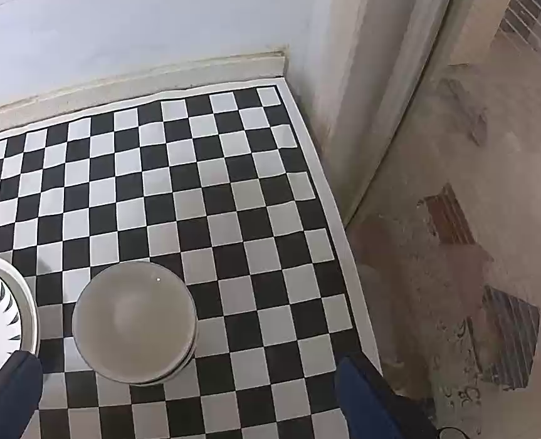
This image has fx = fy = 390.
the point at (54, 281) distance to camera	42 cm.
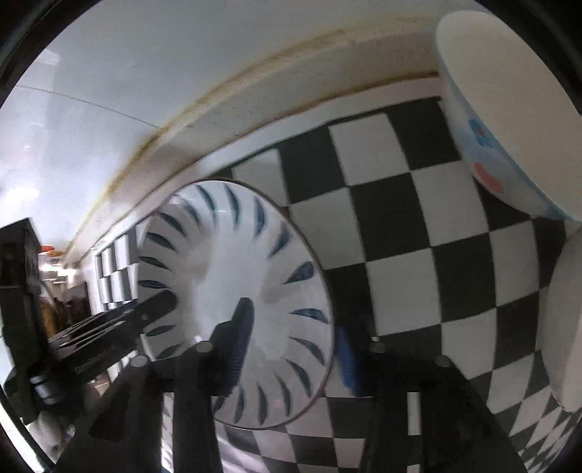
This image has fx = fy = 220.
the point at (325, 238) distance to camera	13 cm.
